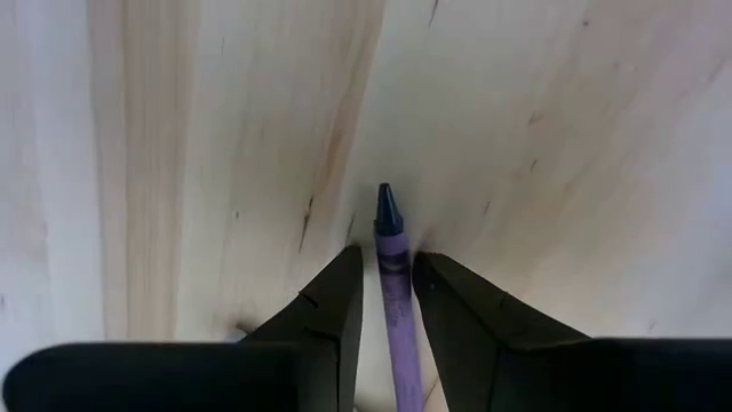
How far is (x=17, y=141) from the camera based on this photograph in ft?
0.32

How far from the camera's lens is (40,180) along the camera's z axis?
0.10 m

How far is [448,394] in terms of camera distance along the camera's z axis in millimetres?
85

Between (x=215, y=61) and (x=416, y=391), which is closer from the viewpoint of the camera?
(x=215, y=61)

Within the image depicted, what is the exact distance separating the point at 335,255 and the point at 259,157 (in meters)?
0.03

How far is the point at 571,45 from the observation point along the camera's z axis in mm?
79

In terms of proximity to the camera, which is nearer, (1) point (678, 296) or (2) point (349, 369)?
(2) point (349, 369)

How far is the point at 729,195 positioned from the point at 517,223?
0.05 m

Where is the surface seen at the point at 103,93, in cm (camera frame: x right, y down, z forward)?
(-6.5, -2.7, 9.1)

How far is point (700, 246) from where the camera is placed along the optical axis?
0.09m

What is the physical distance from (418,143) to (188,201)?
0.207ft

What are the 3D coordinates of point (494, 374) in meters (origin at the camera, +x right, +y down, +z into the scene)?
(0.022, 0.029, 0.063)

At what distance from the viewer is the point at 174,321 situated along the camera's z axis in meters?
0.12

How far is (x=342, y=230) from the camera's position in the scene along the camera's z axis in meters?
0.10

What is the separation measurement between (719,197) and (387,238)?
0.08m

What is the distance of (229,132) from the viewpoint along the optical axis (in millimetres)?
92

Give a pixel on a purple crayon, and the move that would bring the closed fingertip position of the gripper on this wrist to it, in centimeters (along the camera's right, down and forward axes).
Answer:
(395,287), offset (-0.2, 0.4, -0.8)
